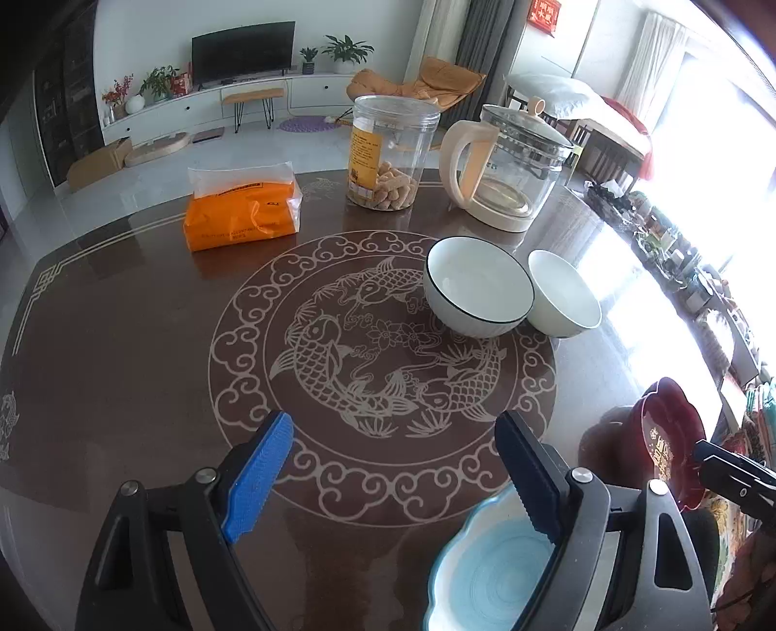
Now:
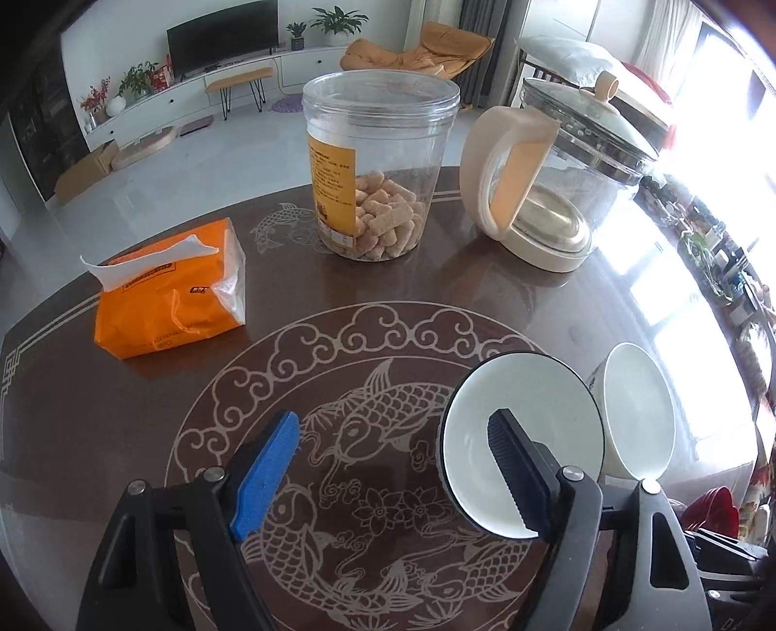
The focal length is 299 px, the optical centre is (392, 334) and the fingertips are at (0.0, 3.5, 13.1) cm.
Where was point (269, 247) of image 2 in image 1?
[312, 199]
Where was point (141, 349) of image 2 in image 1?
[215, 240]
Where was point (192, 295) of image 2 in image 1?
[268, 206]
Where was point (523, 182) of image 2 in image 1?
[478, 169]
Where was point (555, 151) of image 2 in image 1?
[503, 150]
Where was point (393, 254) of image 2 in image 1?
[395, 207]
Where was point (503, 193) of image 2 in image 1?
[466, 177]
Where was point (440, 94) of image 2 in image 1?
[431, 112]
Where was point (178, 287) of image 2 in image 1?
[259, 199]
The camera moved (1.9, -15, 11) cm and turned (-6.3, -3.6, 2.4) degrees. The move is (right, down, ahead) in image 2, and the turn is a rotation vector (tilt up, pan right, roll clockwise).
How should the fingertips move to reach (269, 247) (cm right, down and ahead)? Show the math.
Match in image 1: (312, 199)
Lens distortion: too large to triangulate
Depth ~ 26.9 cm
Right of the camera ~ -12.1 cm
Down from the camera ~ -8.5 cm
Offset = (right, down, depth) - fingertips = (-12.1, -8.5, 26.9) - (0.0, 3.5, 13.1) = (-12.1, -12.0, 13.8) cm
Between the fingers? no
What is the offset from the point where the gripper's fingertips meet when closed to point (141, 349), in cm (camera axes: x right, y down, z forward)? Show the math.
Match in image 1: (215, 240)
Lens distortion: too large to triangulate
Depth ~ 19.0 cm
Right of the camera ~ -21.6 cm
Down from the camera ~ 1.3 cm
Offset = (right, down, depth) - fingertips = (-21.6, 1.3, 19.0) - (0.0, 3.5, 13.1) = (-21.6, -2.2, 5.9) cm
Between the fingers? no
